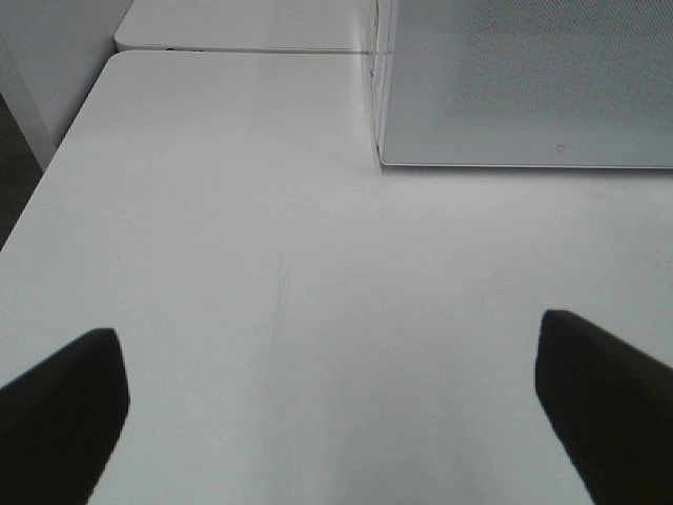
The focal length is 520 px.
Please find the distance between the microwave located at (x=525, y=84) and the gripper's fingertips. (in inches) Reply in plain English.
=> Distance from the claw tips to the microwave located at (x=525, y=84) is estimated at 16.6 in.
